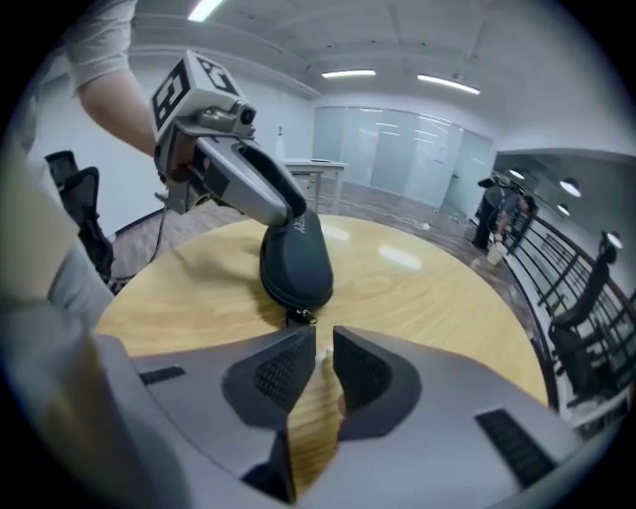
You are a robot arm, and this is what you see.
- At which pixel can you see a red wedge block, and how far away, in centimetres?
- Not in the image
- depth of the case
(Unit: centimetres)
- Around 11.7 centimeters
